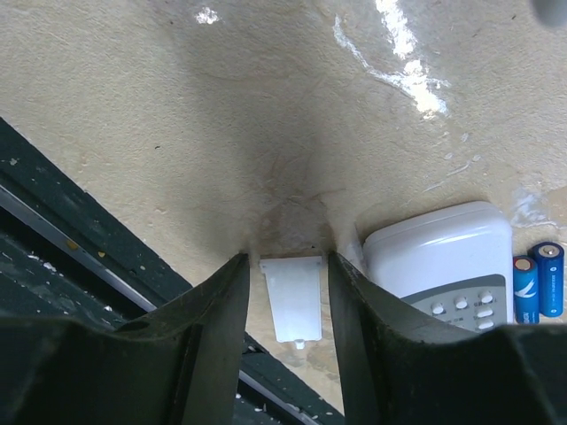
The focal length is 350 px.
camera to the surface at 488,260 distance pls
Tell me briefly.
0.130 m, roughly.
How far does the surface at 332,251 lie from the point of view of this shot? Answer in a sentence.
The depth is 0.147 m.
How much distance separates the camera from the surface at 70,314? Tell me briefly.
Somewhere near 0.167 m.
How far is the surface at 70,195 from me, looking through this camera? Answer in a sentence.
It's roughly 0.149 m from the lens.
Could you estimate how far the surface at 63,175 is from the camera? Tell me briefly.
About 0.142 m.
